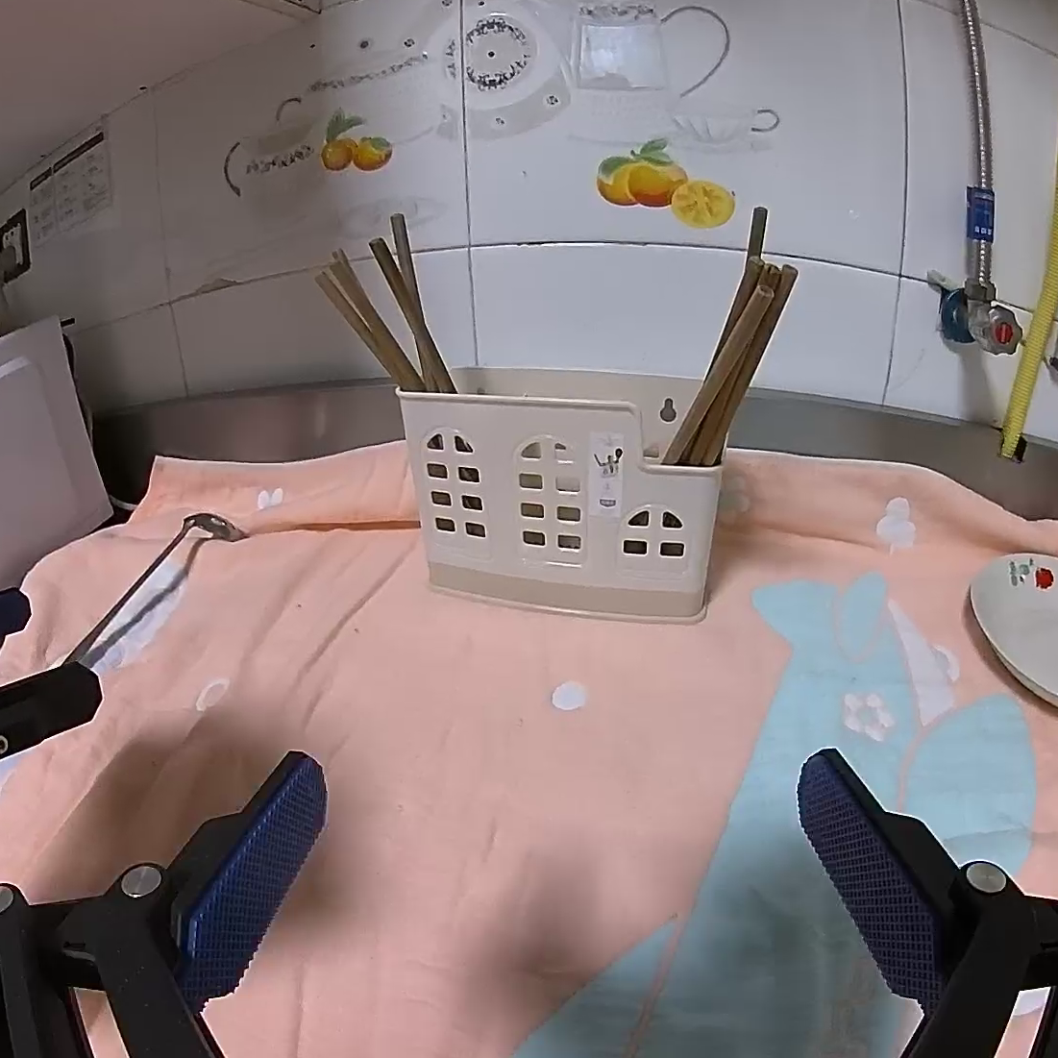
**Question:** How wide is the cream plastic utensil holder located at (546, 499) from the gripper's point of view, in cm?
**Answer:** 18.5 centimetres.

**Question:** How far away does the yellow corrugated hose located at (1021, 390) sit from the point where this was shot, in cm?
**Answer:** 34.9 centimetres.

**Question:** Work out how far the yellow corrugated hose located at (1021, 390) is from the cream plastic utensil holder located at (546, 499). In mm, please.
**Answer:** 397 millimetres.

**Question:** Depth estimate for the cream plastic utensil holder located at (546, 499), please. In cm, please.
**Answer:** 34.0 centimetres.

